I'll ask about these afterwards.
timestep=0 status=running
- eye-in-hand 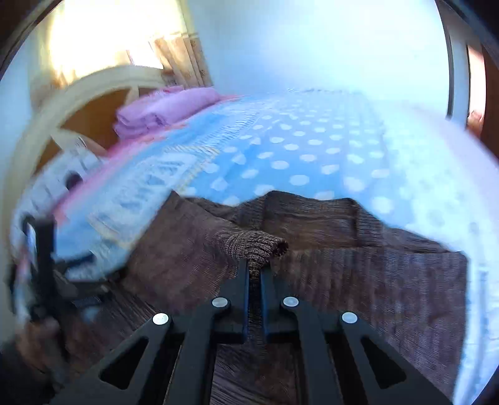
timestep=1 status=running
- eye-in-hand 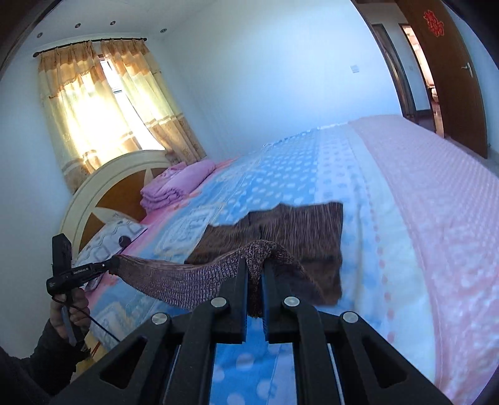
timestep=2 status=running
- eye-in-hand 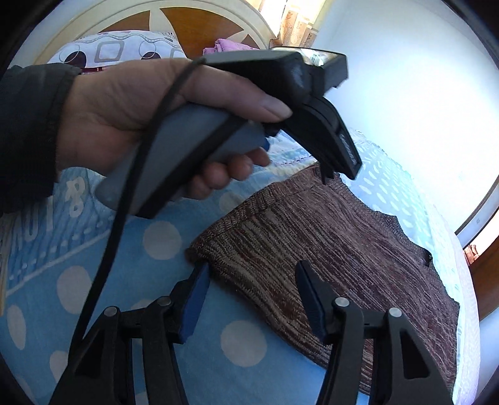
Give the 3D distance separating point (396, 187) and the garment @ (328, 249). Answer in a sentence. The real-world distance between point (396, 187) and the garment @ (328, 249) is approximately 510 mm.
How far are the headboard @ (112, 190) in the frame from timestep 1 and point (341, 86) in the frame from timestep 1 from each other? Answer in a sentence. Point (341, 86) in the frame from timestep 1 lies at a distance from the headboard @ (112, 190) in the frame from timestep 1 of about 2431 mm.
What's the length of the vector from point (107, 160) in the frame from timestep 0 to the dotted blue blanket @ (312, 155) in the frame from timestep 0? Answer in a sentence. The distance from point (107, 160) in the frame from timestep 0 to the dotted blue blanket @ (312, 155) in the frame from timestep 0 is 778 mm.
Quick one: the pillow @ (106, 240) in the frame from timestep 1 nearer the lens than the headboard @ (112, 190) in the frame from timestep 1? yep
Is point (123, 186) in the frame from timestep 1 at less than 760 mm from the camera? nope
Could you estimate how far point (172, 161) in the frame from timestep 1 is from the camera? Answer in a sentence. Measured from the camera, point (172, 161) in the frame from timestep 1 is 1689 mm away.
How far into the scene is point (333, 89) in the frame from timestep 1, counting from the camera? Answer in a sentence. Looking through the camera, point (333, 89) in the frame from timestep 1 is about 1667 mm away.
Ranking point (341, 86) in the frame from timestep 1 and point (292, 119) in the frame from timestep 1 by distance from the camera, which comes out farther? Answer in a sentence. Between point (341, 86) in the frame from timestep 1 and point (292, 119) in the frame from timestep 1, the object deeper in the scene is point (292, 119) in the frame from timestep 1.
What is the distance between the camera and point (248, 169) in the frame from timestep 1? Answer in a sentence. Measured from the camera, point (248, 169) in the frame from timestep 1 is 1094 mm away.
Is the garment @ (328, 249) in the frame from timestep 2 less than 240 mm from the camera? yep
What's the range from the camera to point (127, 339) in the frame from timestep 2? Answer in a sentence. The depth of point (127, 339) in the frame from timestep 2 is 57 mm.
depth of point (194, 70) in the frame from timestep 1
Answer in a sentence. The camera is separated from point (194, 70) in the frame from timestep 1 by 1969 mm.
